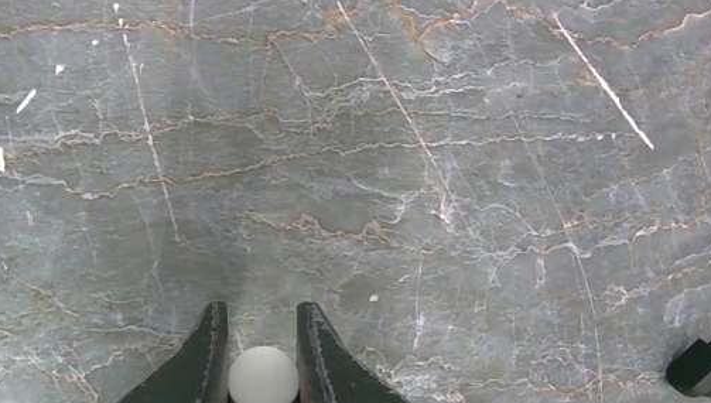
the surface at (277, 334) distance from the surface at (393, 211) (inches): 2.2
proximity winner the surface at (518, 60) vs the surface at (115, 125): surface at (115, 125)
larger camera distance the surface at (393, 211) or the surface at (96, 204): surface at (393, 211)
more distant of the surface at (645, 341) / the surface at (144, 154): surface at (645, 341)
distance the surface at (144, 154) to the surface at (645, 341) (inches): 8.1
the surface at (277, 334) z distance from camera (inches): 7.4
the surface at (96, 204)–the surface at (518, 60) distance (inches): 6.2
